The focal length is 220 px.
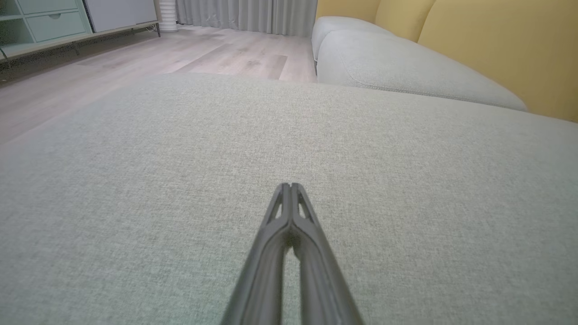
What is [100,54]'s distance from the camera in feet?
5.652

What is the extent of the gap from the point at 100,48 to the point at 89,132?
2.437 metres

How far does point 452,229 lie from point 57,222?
11.29 inches

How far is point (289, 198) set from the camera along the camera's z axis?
9.1 cm

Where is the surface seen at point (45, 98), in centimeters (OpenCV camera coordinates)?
(-126.7, -39.4, 107.5)

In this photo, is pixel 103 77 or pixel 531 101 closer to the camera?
pixel 531 101

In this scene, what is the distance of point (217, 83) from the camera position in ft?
1.193

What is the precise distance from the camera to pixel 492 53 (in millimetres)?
798

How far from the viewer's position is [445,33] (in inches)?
43.59

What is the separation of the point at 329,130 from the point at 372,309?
0.584ft

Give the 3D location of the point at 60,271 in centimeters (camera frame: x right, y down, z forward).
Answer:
(-13.8, 5.9, 12.6)

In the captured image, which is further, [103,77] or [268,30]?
[268,30]

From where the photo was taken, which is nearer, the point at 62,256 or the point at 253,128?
the point at 62,256

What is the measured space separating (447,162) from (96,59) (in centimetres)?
232.3

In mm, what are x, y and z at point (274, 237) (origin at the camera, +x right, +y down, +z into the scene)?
(-5, 21, 73)

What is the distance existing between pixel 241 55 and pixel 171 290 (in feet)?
7.416

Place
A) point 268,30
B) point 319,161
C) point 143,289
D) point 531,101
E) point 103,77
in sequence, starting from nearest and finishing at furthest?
point 143,289, point 319,161, point 531,101, point 103,77, point 268,30

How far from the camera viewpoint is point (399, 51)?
2.736 feet

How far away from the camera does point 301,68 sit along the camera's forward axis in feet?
6.017

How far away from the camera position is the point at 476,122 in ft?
0.993

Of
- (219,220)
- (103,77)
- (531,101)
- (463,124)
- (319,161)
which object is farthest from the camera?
(103,77)

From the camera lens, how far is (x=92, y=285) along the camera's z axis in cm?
12.3

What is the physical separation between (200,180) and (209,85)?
233 millimetres
